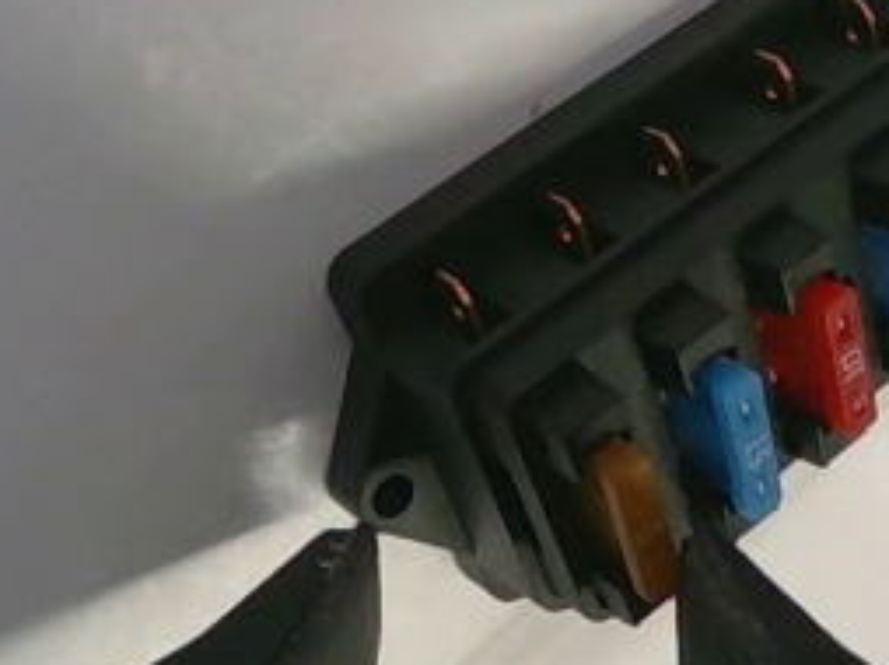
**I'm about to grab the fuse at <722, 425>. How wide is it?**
Approximately 0.4 inches

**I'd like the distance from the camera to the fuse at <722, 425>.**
Approximately 5.7 inches

